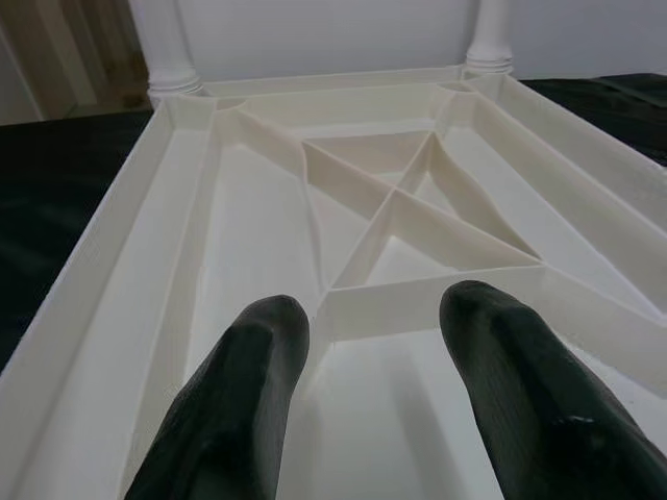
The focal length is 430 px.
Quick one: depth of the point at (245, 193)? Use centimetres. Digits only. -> 27.6
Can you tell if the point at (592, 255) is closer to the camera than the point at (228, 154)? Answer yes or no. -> yes
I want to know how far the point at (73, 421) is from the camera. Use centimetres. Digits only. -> 15.0
